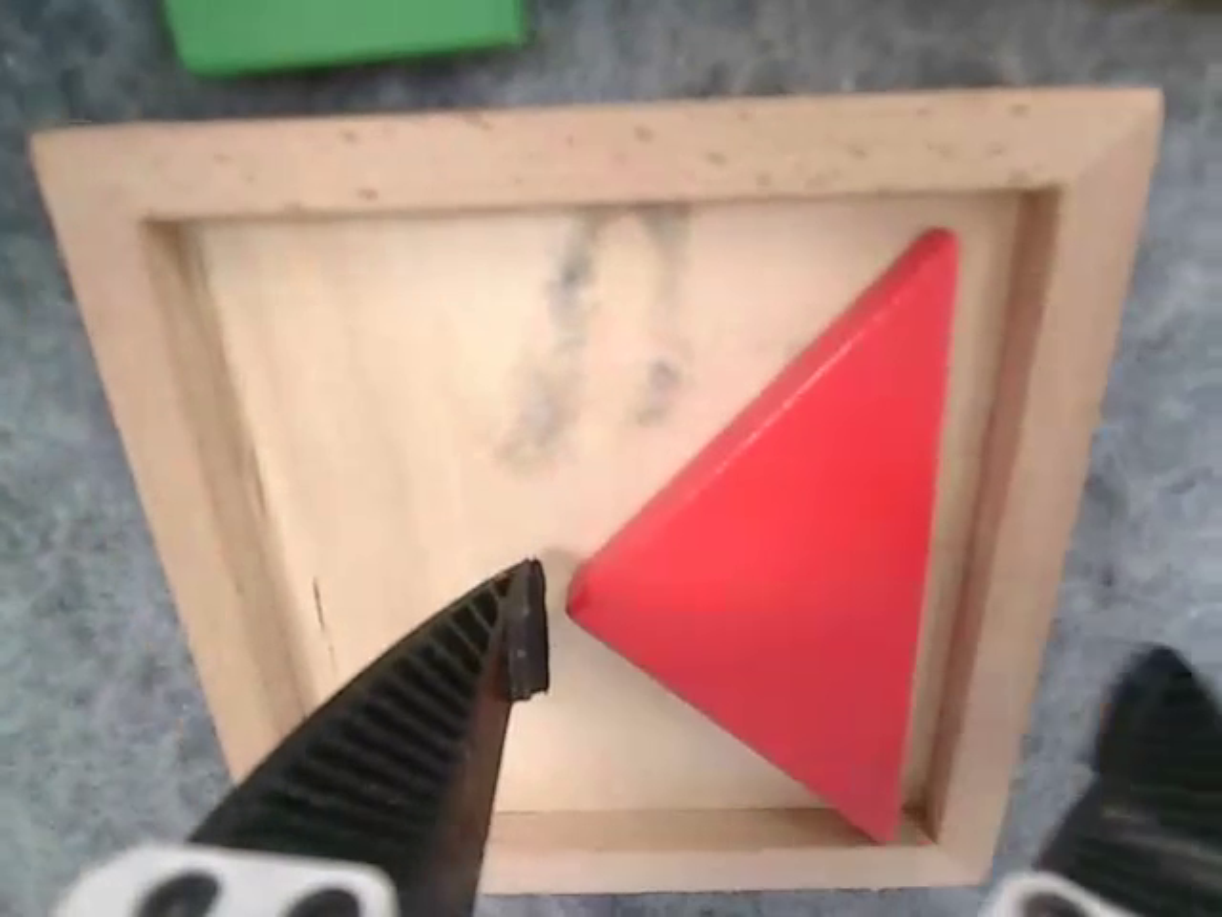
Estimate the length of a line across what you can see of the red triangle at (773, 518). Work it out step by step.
Real size ≈ 4.2 cm
Opposite edges: (646, 503), (931, 537)
Apparent size = √((931 - 646)² + (537 - 503)²) = 287 px
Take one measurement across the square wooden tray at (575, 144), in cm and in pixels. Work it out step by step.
Real size ≈ 13.6 cm
Opposite edges: (147, 520), (1084, 483)
Apparent size = √((1084 - 147)² + (520 - 483)²) = 938 px
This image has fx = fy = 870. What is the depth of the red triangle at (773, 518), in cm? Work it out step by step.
Distance = focal length × real size / apparent size = 870 × 4.2 / 287 = 12.7 cm
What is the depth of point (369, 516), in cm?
13.8
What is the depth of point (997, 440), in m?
0.128
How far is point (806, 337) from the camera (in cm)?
12.6
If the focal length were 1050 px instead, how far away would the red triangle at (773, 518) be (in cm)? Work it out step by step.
Distance = focal length × real size / apparent size = 1050 × 4.2 / 287 = 15.4 cm
